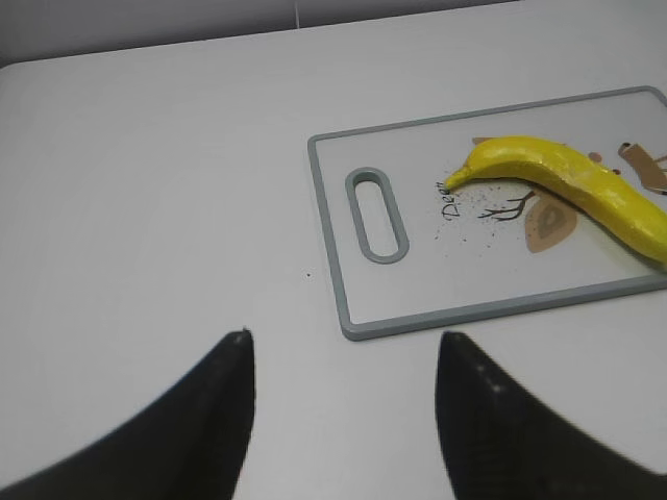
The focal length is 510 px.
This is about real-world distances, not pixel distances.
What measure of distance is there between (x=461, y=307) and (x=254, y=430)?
0.169m

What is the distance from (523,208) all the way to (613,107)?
17.2 cm

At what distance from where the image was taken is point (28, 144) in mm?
532

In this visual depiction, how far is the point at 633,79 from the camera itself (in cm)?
54.4

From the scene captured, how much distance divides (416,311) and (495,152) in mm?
161

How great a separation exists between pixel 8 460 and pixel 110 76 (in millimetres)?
431

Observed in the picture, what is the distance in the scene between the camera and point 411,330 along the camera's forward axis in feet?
1.234

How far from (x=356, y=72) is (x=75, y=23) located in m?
0.354

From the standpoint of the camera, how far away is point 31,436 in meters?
0.342

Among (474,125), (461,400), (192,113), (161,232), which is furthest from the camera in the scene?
(192,113)

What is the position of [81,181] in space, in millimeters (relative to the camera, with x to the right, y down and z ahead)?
(-244, -51, 494)

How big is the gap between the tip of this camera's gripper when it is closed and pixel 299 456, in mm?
234

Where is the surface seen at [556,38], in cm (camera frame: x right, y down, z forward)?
(25.6, -23.0, 60.3)

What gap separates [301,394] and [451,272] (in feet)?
0.486

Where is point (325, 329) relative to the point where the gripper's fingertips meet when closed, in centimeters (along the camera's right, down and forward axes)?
(-1.0, 3.8, 26.1)

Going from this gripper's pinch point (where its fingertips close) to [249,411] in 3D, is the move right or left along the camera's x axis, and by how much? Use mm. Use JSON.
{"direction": "left", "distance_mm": 22}

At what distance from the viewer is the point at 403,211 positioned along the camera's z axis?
1.455ft

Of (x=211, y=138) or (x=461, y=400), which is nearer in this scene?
(x=461, y=400)

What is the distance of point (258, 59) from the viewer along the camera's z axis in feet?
1.997

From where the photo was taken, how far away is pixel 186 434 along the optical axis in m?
0.078

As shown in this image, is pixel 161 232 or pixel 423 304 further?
pixel 161 232

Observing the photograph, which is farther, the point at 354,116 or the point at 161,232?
the point at 354,116

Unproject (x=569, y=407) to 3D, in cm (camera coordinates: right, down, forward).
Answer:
(15.2, 11.3, 33.6)

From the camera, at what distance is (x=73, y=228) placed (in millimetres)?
456

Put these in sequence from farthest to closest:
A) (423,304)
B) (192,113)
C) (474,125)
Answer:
(192,113), (474,125), (423,304)

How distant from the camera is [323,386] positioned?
354 millimetres

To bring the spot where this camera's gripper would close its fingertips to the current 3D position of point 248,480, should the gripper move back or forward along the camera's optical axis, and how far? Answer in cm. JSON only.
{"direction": "forward", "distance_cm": 19.8}
